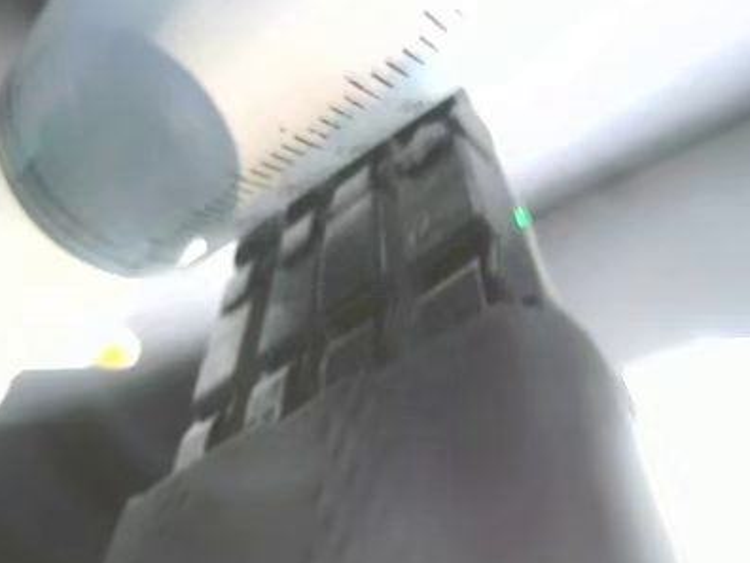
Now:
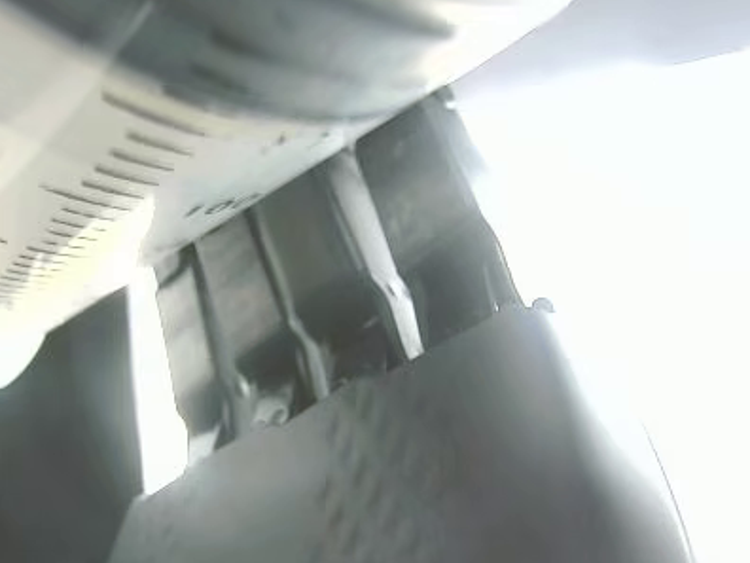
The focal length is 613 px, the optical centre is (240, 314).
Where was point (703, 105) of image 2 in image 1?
out of view
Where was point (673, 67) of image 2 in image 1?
[735, 335]
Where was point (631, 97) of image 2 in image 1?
[704, 366]
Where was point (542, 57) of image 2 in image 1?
[601, 336]
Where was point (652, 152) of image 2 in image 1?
[746, 415]
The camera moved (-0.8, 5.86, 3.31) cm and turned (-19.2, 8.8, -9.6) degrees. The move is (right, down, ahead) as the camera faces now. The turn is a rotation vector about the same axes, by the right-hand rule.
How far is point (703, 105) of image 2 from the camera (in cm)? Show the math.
Match in image 1: out of view, so can't triangulate
Depth: about 28.1 cm
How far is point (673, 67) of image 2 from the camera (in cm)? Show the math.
Match in image 1: (735, 335)
Lens distortion: small
Without the rotation = (735, 335) rotated by (19.2, -8.8, 9.6) degrees = (612, 204)
Parallax in y = 204 - 67 = 137 px
Pixels from centre = 204 - 314 = -110 px
Depth = (focal length * move down - pixels from centre * move ahead) / parallax = (613 * 5.86 - (-110) * 3.31) / 137 = (3592.18 - (-364.1)) / 137 = 3956.28 / 137 = 28.9 cm
